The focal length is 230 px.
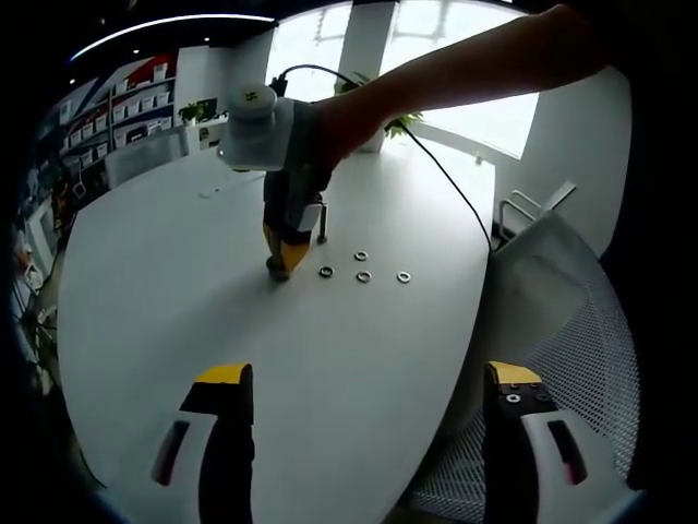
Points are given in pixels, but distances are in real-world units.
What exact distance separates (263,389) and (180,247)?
0.278 m

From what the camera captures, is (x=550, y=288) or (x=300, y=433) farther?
(x=550, y=288)

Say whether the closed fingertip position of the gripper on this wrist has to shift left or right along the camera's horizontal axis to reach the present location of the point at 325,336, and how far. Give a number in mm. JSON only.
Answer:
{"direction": "left", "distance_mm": 40}

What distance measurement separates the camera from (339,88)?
0.748 meters

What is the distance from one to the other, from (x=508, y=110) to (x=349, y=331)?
7.661 feet

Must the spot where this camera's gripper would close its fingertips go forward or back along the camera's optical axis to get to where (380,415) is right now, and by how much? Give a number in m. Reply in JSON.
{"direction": "forward", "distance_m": 0.056}

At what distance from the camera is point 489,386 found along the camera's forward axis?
0.086 m

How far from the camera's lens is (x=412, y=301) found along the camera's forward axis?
284 millimetres

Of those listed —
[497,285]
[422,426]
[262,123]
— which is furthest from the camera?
[497,285]

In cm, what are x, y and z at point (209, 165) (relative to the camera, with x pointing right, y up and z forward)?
(-51.7, 34.8, 61.0)

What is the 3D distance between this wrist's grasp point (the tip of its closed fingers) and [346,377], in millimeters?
94

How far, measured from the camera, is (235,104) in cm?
12.4

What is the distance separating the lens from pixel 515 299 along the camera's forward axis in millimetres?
282

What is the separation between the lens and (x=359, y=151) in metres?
0.890

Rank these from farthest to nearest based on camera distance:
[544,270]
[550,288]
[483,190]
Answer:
[483,190], [544,270], [550,288]

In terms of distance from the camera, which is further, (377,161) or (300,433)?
(377,161)

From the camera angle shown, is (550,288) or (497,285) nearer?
(550,288)

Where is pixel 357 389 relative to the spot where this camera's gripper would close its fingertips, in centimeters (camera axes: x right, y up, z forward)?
(-0.7, -5.2, 7.3)

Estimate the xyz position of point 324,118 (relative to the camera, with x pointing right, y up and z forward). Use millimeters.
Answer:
(-34, 138, 180)

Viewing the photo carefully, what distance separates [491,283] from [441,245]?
0.115 meters

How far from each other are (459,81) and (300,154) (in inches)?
6.54

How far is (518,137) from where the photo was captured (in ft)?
4.912

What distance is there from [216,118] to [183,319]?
3116mm

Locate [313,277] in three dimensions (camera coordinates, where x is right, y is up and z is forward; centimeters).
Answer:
(-6.0, -1.4, 29.0)

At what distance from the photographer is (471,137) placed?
1774 millimetres

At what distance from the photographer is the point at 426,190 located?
0.634 m

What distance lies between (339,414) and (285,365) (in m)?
0.068
